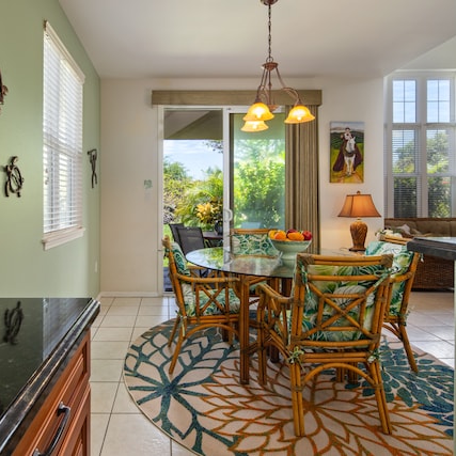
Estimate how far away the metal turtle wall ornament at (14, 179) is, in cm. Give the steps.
Opposite edges: (14, 155), (17, 197)
Actual size ≈ 23.5 cm
Apparent size = √((17 - 14)² + (197 - 155)²) = 42 px
Focal length ≈ 340 px
Distance from the camera = focal length × actual size / apparent size = 340 × 23.5 / 42 = 190.2 cm
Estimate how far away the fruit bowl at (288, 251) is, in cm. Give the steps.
Opposite edges: (270, 241), (311, 242)
Actual size ≈ 28.7 cm
Apparent size = √((311 - 270)² + (242 - 241)²) = 41 px
Distance from the camera = focal length × actual size / apparent size = 340 × 28.7 / 41 = 238.0 cm
